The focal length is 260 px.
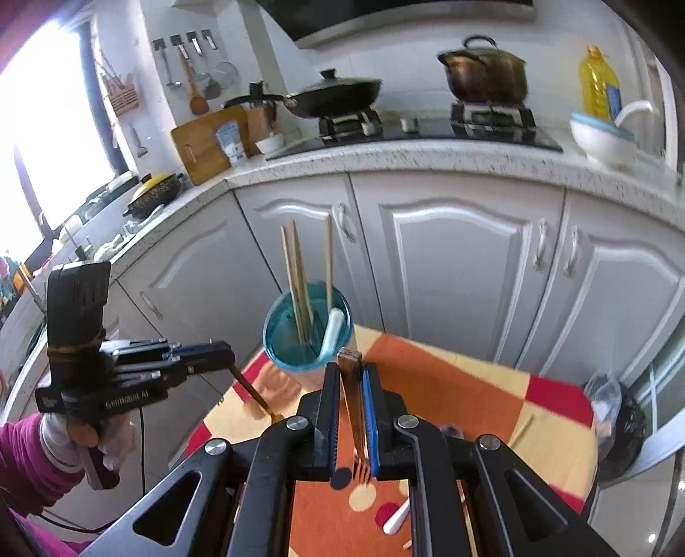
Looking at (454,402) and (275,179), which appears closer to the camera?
(454,402)

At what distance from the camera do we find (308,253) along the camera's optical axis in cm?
79.1

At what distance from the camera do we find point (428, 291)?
25.53 inches

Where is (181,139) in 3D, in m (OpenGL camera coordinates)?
(-0.635, 0.640, -0.729)

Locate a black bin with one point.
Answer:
(620, 424)

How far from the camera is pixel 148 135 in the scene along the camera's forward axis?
2.520 ft

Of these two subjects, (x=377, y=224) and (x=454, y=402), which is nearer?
(x=454, y=402)

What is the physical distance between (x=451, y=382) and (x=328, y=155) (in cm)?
48.6

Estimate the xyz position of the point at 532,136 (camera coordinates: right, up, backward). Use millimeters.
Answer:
(398, 355, -370)

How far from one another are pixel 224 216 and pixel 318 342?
620 millimetres

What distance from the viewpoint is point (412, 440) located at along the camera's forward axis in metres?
0.07

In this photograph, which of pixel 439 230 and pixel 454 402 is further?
pixel 439 230

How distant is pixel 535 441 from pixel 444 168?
0.45m

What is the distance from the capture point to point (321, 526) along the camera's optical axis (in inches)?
9.53

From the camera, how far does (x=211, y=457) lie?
57 millimetres

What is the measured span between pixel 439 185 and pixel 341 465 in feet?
1.62

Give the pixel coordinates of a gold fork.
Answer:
[352, 399]

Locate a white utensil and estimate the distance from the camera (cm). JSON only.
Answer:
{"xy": [395, 519], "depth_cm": 23.1}

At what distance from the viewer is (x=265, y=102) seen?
0.79 meters

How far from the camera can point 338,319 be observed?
0.30 meters

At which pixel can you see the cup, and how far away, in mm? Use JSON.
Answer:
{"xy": [284, 337], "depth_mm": 361}
